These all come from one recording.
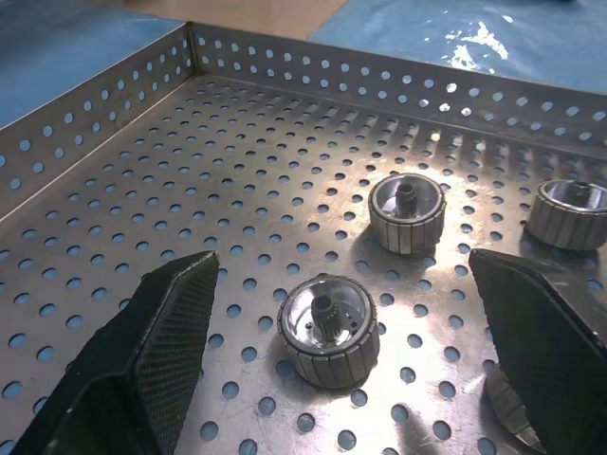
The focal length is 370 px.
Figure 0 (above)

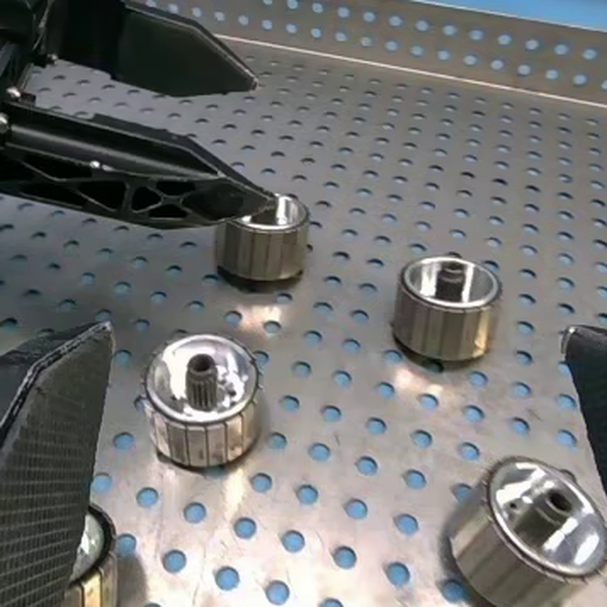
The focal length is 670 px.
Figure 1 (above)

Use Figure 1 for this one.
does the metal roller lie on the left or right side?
right
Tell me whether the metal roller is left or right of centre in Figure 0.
right
